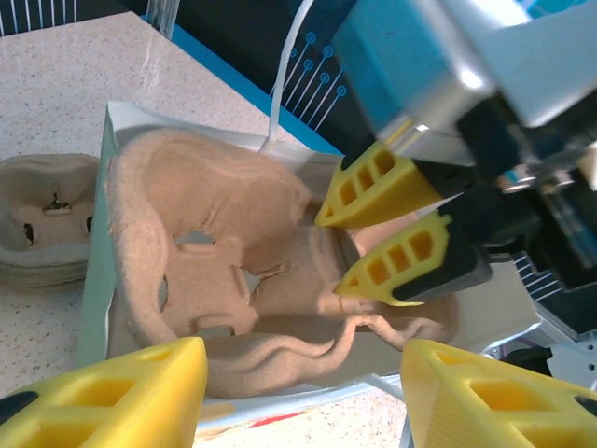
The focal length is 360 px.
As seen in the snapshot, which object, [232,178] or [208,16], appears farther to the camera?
[208,16]

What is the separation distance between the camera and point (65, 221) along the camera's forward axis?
0.319m

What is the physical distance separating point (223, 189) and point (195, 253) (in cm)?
3.2

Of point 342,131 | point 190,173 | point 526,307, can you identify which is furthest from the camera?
point 342,131

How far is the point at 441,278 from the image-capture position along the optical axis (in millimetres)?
131

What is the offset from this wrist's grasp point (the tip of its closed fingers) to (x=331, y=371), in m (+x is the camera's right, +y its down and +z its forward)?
(0.012, 0.025, 0.051)

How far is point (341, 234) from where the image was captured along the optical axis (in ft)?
0.603

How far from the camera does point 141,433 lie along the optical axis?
60mm

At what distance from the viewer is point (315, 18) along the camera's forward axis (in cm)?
58.0

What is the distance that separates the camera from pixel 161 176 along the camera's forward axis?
138 mm

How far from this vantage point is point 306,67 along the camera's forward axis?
633 millimetres

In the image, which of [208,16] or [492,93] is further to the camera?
[208,16]

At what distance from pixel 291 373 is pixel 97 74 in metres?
0.553

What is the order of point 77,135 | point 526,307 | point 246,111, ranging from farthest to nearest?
1. point 246,111
2. point 77,135
3. point 526,307

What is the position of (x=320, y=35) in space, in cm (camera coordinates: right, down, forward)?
(3.6, -30.7, 59.2)

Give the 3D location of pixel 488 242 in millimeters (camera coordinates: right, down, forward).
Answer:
(64, 6, 121)

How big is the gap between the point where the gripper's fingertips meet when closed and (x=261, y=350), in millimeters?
26

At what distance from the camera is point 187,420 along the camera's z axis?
81 mm

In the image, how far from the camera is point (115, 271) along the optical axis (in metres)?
0.102

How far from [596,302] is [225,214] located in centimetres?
74.3

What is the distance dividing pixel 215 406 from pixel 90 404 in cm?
4.1

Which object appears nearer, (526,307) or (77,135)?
(526,307)

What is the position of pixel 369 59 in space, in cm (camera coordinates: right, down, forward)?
(1.6, -3.8, 8.3)

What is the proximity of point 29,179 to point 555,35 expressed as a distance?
1.153ft

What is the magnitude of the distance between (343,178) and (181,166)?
0.242 ft

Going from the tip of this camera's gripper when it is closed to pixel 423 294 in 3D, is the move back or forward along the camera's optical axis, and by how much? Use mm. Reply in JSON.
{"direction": "forward", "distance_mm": 47}

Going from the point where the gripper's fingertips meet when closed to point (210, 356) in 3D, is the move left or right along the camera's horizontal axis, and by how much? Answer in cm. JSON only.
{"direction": "left", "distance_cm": 2.8}
